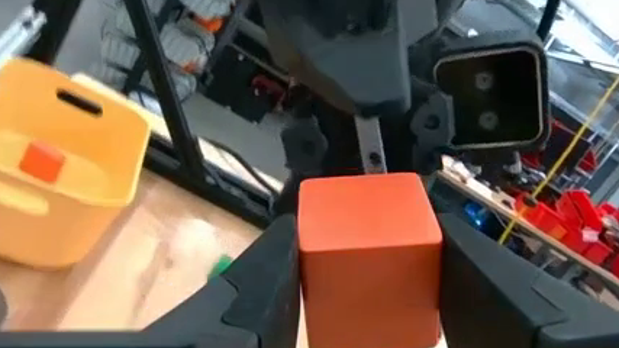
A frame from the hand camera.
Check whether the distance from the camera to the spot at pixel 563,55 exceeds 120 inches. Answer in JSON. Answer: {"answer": true}
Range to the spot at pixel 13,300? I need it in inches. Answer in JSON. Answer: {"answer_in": 12.5}
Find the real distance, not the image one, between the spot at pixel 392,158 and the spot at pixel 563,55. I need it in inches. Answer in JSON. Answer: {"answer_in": 195.1}
